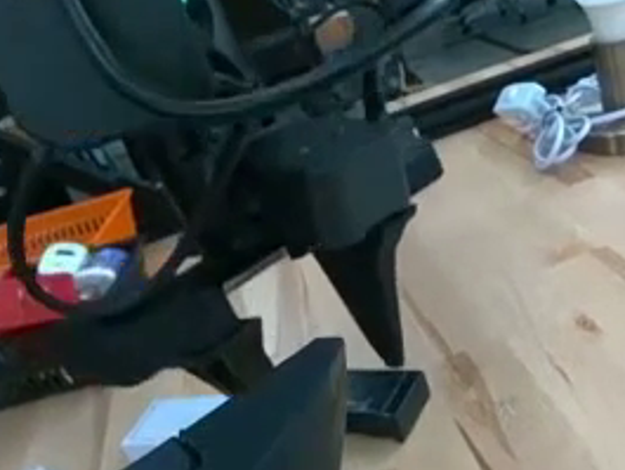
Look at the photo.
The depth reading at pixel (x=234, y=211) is 31.4 centimetres.
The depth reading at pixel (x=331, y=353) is 10.3 centimetres.
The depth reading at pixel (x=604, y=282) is 40.8 centimetres.
